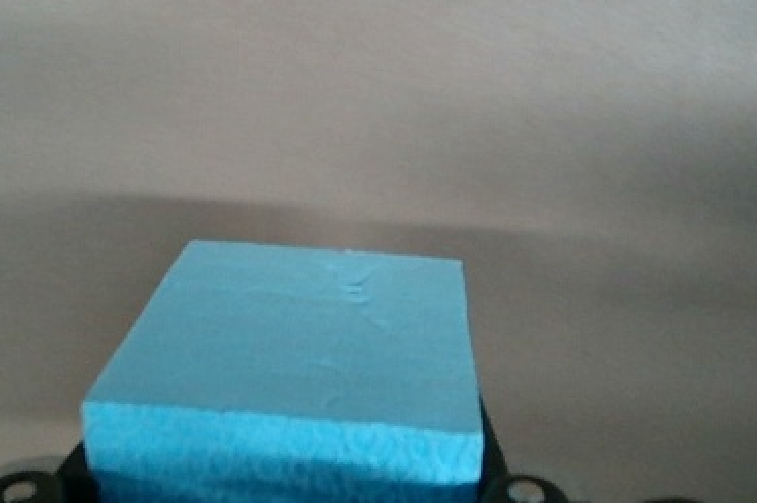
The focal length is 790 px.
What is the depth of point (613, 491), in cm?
26.6
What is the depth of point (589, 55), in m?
0.245
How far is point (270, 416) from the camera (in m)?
0.112
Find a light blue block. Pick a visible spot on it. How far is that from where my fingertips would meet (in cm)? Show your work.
Where the fingertips would meet: pixel (302, 443), depth ≈ 16.4 cm
Light blue block: pixel (285, 437), depth ≈ 11.3 cm
Forward = object depth - fingertip depth = 11.3 - 16.4 = -5.1 cm
Right of the fingertips ≈ 0.1 cm
Down from the fingertips ≈ -2.0 cm
Distance = √(forward² + right² + down²) = √((-5.1)² + 0.1² + (-2.0)²) = 5.5 cm
